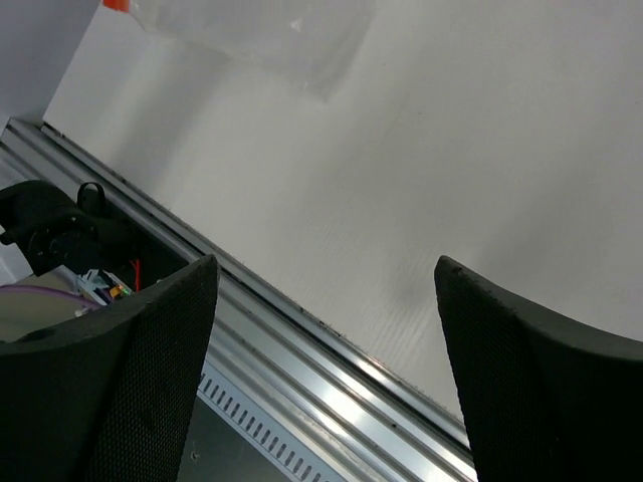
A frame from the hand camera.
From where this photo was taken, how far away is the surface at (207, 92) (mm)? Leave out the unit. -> 513
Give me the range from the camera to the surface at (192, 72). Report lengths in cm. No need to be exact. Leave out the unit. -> 53
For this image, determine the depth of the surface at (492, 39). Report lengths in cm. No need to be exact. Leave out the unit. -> 39
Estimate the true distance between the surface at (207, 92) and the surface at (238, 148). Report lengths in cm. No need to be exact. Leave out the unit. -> 9
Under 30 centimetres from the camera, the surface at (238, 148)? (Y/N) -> N.
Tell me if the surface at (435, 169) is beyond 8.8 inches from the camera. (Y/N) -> Y.
